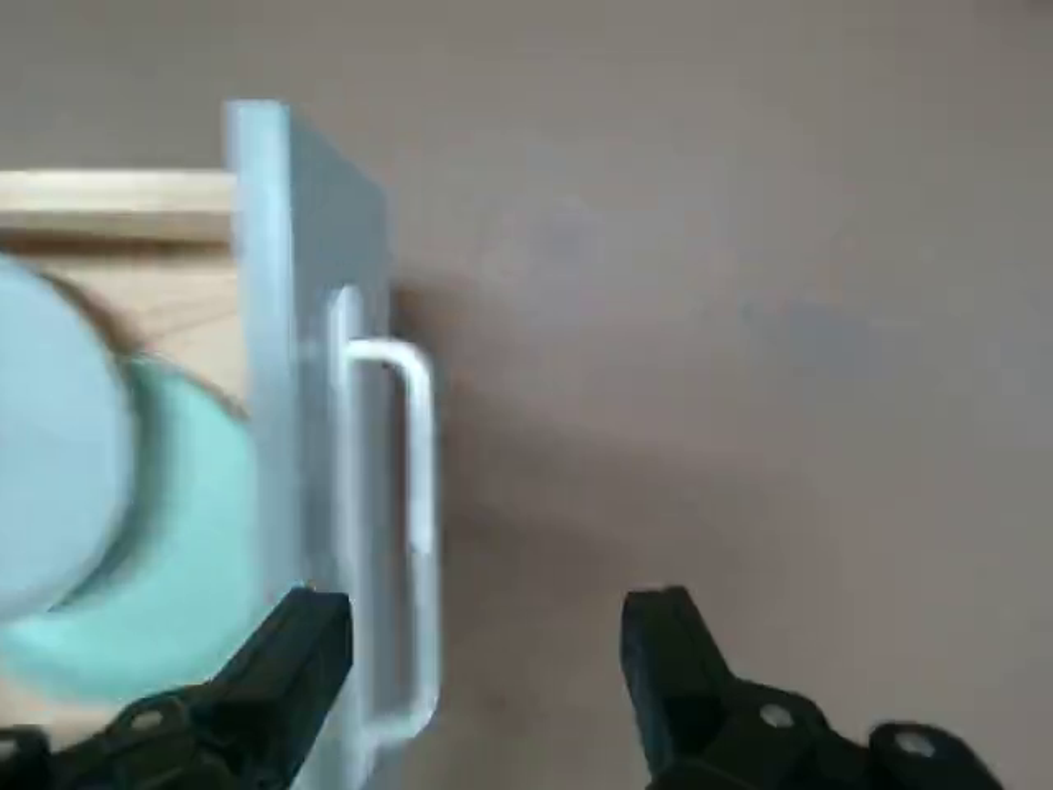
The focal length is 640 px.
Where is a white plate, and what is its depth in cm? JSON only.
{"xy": [68, 423], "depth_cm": 30.8}
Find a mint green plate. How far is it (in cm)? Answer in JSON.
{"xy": [170, 604], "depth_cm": 33.8}
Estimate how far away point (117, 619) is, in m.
0.339
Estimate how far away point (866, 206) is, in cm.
48.4
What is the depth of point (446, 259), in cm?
49.1
